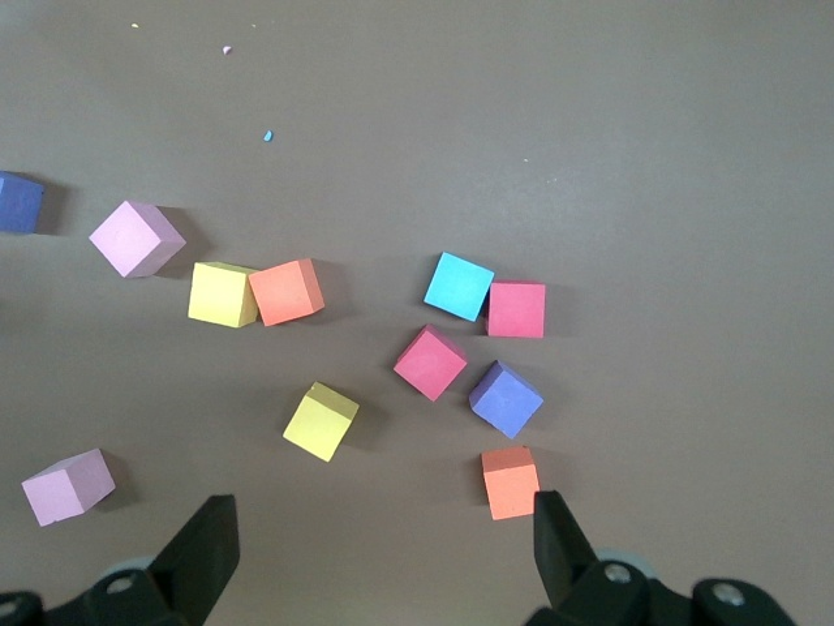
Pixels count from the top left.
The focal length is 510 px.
Which piece, left or right, would the lilac block at (x=137, y=240) land in if the picture were sliced top to bottom at a point between the orange block at (x=288, y=292) and the lilac block at (x=137, y=240)? -> left
With image rows numbered from the top starting at zero, is the row number of the skewed yellow block at (x=322, y=417) smaller than that of the lilac block at (x=137, y=240)? -> no
If this photo were rotated a full 360 degrees, would the pink block at (x=430, y=364) end up to the left or right of the orange block at (x=288, y=292)? -> right
Scanning the picture right to left like Arabic text, which would you reach first, the lilac block at (x=137, y=240) or the skewed yellow block at (x=322, y=417)? -> the skewed yellow block
